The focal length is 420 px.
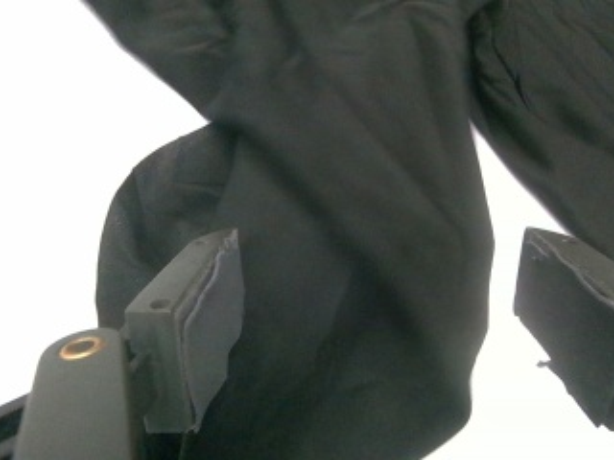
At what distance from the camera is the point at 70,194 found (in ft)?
0.471

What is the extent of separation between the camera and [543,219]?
0.190 meters

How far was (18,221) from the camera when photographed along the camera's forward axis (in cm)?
13.7

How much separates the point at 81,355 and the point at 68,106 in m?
0.121

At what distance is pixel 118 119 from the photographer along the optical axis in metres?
0.156

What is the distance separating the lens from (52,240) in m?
0.138

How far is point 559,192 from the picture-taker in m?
0.196

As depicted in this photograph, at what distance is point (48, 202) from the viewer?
5.57 inches

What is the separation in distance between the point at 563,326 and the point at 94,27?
187 millimetres

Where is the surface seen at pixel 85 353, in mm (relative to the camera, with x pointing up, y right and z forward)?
(-18, -33, 64)

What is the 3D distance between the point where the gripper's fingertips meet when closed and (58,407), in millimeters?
78

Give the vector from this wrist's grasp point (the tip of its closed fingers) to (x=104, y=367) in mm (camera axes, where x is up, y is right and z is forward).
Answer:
(-12, -47, -51)

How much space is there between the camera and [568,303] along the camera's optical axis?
76 millimetres

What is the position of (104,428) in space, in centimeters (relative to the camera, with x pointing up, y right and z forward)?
(-2.4, -2.4, 5.1)

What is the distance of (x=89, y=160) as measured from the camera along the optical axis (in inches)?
5.82

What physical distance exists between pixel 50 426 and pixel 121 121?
0.127 meters

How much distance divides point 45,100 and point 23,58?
1.8 centimetres

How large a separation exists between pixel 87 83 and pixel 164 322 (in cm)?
12.9

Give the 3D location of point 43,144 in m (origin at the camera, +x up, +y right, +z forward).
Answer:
(0.029, -0.089, 0.147)

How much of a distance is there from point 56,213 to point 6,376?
1.99 inches
